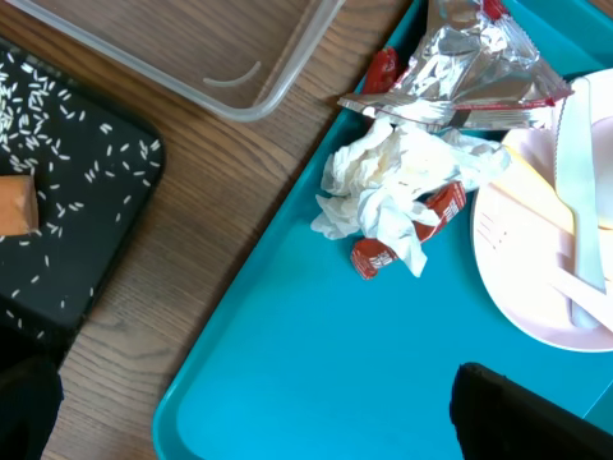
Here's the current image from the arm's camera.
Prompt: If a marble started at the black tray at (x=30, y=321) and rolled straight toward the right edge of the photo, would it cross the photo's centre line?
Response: Yes.

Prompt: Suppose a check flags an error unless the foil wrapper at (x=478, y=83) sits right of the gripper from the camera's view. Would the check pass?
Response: Yes.

